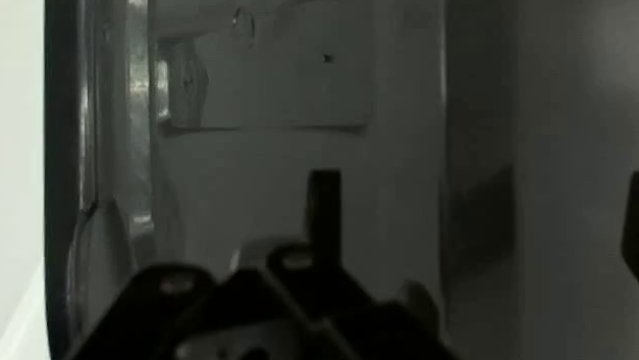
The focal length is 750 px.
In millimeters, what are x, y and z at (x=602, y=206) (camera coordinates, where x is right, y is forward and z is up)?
(105, 275, -10)

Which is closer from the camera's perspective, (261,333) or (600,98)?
(261,333)

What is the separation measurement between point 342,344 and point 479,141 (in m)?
0.078

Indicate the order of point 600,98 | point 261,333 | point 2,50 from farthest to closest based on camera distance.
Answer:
point 2,50 → point 600,98 → point 261,333

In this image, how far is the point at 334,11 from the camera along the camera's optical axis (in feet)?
0.888

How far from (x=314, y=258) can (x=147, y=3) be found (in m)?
0.368

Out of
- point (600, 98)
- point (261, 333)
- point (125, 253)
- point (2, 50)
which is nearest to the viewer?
point (261, 333)

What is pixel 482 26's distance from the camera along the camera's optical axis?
15.9 centimetres

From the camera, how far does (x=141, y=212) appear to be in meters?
0.458

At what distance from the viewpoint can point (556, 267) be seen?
28.5 centimetres

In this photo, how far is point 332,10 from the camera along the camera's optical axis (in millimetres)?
272

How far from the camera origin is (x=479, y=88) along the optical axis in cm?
16.0

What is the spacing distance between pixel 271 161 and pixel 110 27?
21.5cm

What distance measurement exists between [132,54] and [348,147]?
0.807 feet

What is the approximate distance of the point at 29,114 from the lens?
5.382ft

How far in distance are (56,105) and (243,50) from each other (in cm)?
21.2

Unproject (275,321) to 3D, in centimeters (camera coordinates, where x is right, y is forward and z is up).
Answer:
(-0.7, 11.7, -2.2)

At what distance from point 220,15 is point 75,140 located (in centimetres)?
18.3

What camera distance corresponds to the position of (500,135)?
162mm

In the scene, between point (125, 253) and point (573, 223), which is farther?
point (125, 253)

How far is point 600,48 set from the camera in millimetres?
285

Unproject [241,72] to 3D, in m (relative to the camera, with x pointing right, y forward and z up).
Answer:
(-0.037, 0.353, 0.051)
